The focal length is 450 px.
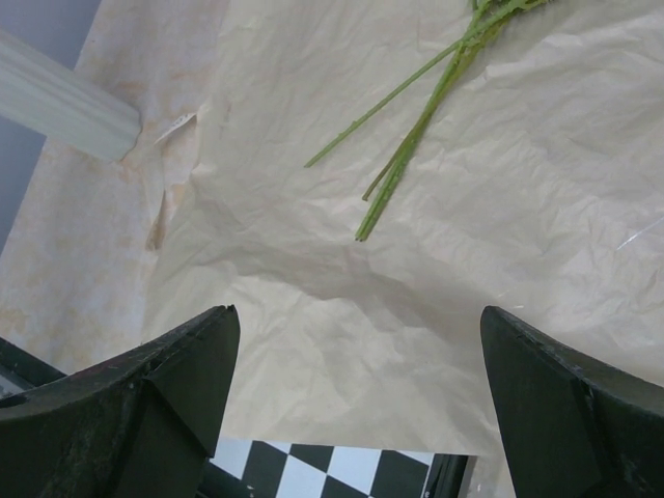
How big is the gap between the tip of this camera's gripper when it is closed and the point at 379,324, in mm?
187

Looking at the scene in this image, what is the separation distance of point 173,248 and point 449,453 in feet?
1.067

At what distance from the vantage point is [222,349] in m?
0.134

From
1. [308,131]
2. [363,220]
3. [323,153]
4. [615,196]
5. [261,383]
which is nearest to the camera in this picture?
[615,196]

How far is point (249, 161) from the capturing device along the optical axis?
48.8 centimetres

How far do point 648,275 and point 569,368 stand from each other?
0.773 feet

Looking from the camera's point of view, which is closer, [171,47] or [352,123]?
[352,123]

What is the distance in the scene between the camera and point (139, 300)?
523 millimetres

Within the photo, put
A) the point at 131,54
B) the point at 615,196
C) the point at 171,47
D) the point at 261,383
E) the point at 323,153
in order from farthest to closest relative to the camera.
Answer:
the point at 131,54 → the point at 171,47 → the point at 323,153 → the point at 261,383 → the point at 615,196

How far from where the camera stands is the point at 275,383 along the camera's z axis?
0.359 m

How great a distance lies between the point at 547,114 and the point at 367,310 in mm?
207

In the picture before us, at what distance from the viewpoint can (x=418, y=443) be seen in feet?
0.926

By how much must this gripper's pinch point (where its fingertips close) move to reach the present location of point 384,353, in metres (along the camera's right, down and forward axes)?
(0.030, 0.054, 0.173)

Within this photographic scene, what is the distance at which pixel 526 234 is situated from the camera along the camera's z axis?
0.320 metres

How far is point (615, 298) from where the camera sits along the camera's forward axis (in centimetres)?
27.8

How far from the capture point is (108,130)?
566 millimetres

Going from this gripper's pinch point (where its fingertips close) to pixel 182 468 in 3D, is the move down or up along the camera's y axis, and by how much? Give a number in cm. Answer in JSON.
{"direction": "down", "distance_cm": 3.0}

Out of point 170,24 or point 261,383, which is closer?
point 261,383

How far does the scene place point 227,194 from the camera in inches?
19.02

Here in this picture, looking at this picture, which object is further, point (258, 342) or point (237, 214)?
point (237, 214)

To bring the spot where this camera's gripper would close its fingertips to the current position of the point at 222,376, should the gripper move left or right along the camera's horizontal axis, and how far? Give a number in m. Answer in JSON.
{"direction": "left", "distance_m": 0.040}

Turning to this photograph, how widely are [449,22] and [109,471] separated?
440mm

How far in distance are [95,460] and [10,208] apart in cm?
81.2

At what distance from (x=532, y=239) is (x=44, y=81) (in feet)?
1.693

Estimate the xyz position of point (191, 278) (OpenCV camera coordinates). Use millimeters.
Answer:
(-130, 28, 429)

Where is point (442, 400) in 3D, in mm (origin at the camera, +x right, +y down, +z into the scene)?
(72, 98, 284)

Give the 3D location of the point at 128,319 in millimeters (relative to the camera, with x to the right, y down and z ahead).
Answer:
(-229, 79, 524)
